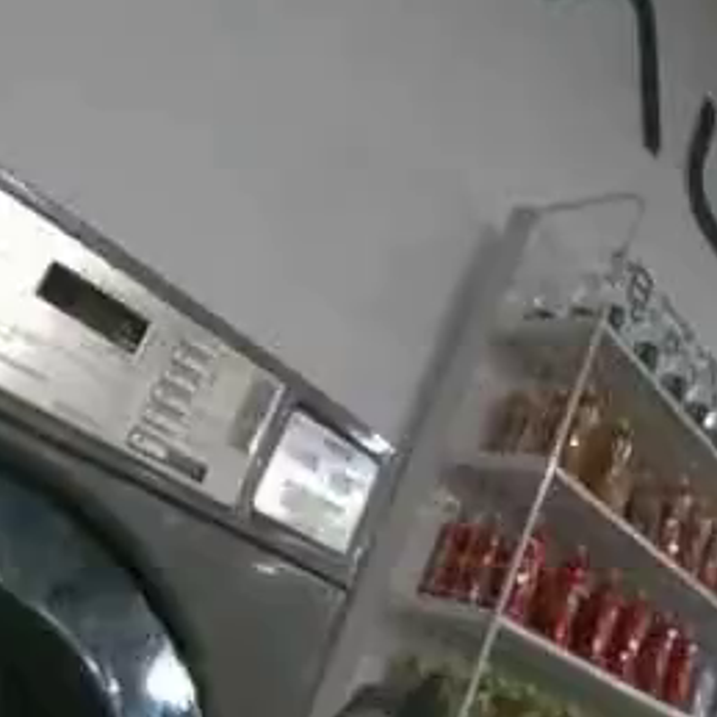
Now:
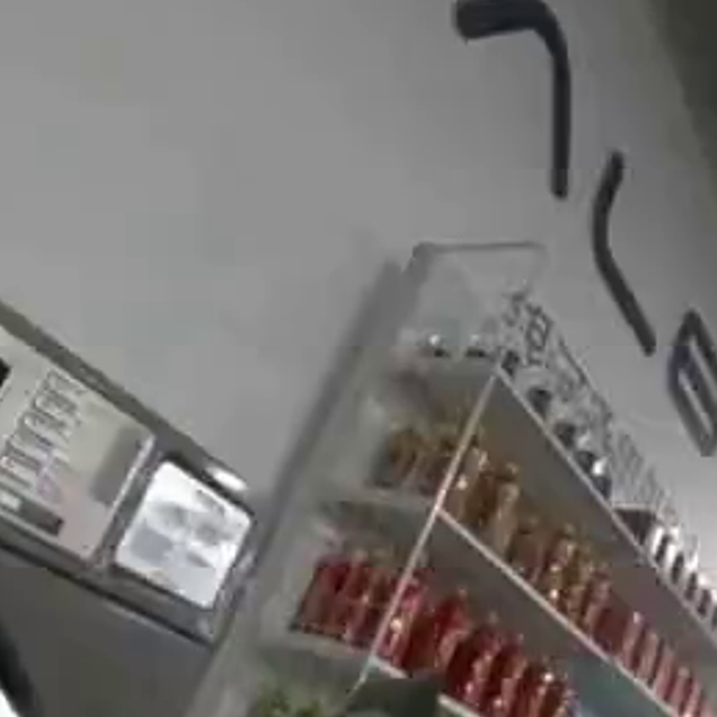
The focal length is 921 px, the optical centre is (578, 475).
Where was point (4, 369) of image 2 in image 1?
[144, 325]
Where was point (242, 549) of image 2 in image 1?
[373, 495]
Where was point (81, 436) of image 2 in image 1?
[217, 386]
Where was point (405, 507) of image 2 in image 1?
[521, 469]
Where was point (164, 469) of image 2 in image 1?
[295, 417]
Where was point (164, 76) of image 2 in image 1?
[263, 62]
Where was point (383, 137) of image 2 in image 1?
[475, 104]
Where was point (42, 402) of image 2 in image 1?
[180, 356]
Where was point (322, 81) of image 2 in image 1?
[412, 54]
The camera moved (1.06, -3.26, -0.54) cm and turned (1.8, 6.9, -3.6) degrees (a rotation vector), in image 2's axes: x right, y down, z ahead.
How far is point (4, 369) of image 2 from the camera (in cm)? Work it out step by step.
Same point in image 1: (144, 325)
Lens distortion: too large to triangulate
Depth by eye ≈ 54.4 cm
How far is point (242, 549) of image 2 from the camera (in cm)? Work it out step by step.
Same point in image 1: (373, 495)
Lens distortion: small
With the camera's turn undone = (373, 495) rotated by (-1.8, -6.9, 3.6) degrees = (251, 508)
Shift in y = 508 - 549 = -41 px
Pixels from centre = 508 - 475 = 33 px
Depth = (focal length × move down - pixels from centre × move ahead) / shift = (921 × (-3.26) - 33 × (-0.54)) / (-41) = (-3002.46 - (-17.82)) / (-41) = -2984.64 / (-41) = 72.8 cm
